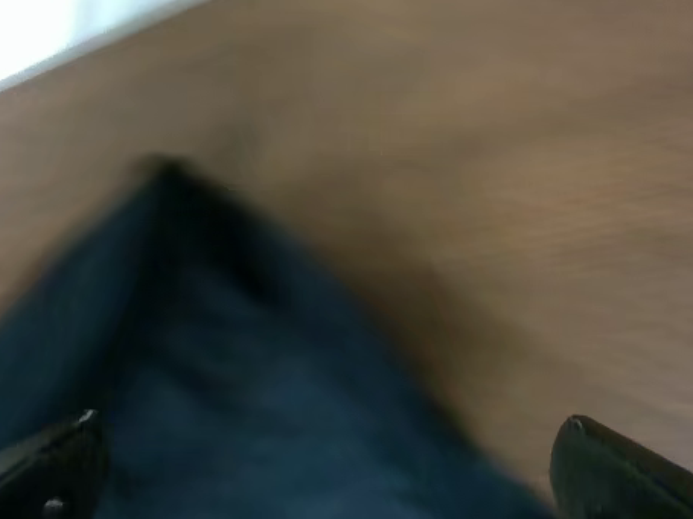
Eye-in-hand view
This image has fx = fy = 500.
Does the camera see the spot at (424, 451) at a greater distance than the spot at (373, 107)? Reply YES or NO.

NO

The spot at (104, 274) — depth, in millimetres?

222 mm

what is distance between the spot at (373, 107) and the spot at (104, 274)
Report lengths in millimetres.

141 mm

